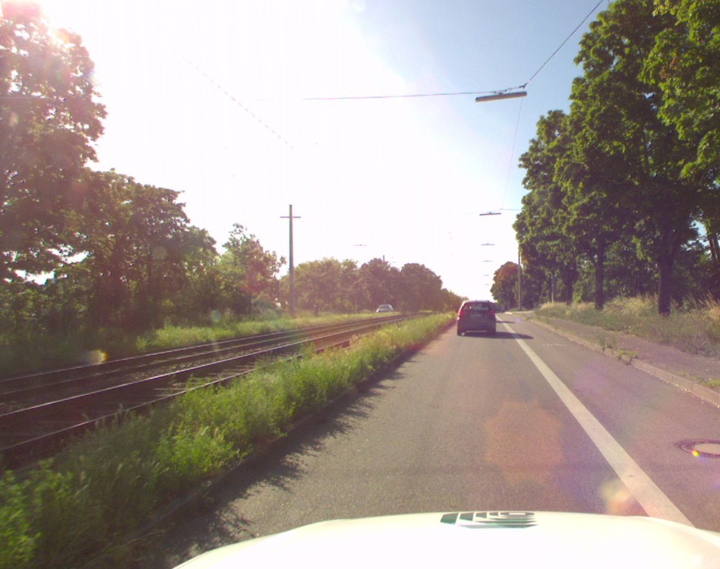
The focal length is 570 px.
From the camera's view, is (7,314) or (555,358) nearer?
(555,358)

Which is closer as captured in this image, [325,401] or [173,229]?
[325,401]

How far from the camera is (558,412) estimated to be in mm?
7057

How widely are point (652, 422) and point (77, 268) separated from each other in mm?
41816

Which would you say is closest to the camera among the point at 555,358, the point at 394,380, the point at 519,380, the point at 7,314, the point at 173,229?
the point at 519,380

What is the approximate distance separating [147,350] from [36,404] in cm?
902

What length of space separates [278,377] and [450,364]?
5.35m

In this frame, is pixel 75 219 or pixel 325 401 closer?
pixel 325 401

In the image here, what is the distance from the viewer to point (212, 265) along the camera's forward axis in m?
53.8

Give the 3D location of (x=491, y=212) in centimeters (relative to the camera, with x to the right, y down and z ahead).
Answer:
(988, -525, 4127)

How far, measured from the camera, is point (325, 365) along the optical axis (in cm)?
878

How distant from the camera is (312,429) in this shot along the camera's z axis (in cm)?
694

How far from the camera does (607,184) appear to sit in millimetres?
17977

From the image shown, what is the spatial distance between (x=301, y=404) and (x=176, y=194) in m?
36.9

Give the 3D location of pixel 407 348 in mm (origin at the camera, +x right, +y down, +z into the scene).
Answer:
(1476, 1786, 16252)

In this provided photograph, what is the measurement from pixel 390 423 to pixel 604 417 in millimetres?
2639

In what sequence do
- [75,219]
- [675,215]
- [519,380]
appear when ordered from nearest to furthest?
[519,380]
[675,215]
[75,219]

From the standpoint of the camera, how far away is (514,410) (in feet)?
23.8

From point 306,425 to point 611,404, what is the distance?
13.4 ft

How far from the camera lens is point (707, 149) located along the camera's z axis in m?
9.15

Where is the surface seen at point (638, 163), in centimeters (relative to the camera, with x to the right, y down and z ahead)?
(959, -412, 1825)

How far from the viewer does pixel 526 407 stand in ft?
24.7

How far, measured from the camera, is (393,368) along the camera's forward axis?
1271 centimetres
